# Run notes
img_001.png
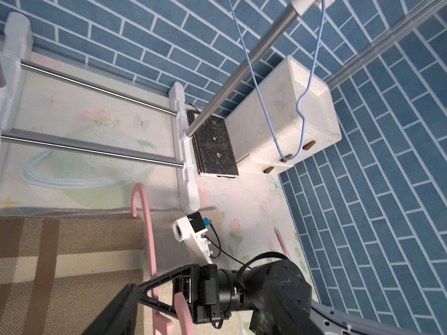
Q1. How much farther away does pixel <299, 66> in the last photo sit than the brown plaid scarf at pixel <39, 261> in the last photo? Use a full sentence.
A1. Pixel <299, 66> in the last photo is farther from the camera than the brown plaid scarf at pixel <39, 261> in the last photo by 342 mm.

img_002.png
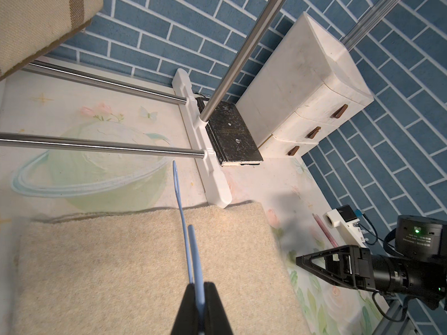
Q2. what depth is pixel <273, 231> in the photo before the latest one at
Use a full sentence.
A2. The camera sees pixel <273, 231> in the photo before the latest one at a depth of 677 mm.

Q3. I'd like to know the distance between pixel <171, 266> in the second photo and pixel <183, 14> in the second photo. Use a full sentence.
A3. The distance separating pixel <171, 266> in the second photo and pixel <183, 14> in the second photo is roughly 492 mm.

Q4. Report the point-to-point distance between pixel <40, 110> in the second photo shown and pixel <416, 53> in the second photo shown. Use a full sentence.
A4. Measured in 3D, the distance from pixel <40, 110> in the second photo shown to pixel <416, 53> in the second photo shown is 909 mm.

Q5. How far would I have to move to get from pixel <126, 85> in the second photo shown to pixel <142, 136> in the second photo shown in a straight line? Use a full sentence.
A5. distance from pixel <126, 85> in the second photo shown to pixel <142, 136> in the second photo shown is roughly 121 mm

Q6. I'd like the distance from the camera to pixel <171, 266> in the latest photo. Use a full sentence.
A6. The distance from the camera to pixel <171, 266> in the latest photo is 269 mm.

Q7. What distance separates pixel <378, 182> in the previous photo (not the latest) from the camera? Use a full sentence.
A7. The distance between the lens and pixel <378, 182> in the previous photo (not the latest) is 657 mm.

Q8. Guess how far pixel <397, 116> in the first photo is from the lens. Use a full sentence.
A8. In camera coordinates, pixel <397, 116> in the first photo has a depth of 641 mm.

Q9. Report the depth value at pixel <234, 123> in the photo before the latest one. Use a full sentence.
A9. Measured from the camera, pixel <234, 123> in the photo before the latest one is 677 mm away.

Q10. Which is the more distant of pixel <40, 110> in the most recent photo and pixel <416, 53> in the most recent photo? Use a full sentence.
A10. Of pixel <40, 110> in the most recent photo and pixel <416, 53> in the most recent photo, the one with the larger depth is pixel <416, 53> in the most recent photo.

